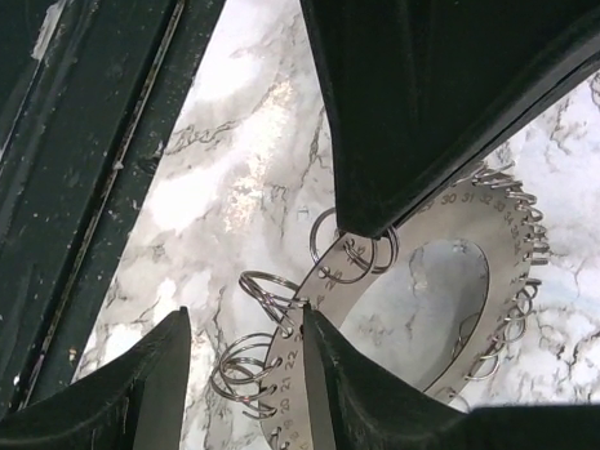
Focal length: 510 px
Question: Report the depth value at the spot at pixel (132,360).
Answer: 0.103 meters.

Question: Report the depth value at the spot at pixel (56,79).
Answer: 0.294 meters.

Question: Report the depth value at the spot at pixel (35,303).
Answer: 0.275 meters.

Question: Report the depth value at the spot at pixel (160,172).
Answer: 0.280 meters.

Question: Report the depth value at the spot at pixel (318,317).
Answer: 0.137 meters.

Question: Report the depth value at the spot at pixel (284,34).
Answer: 0.288 meters.

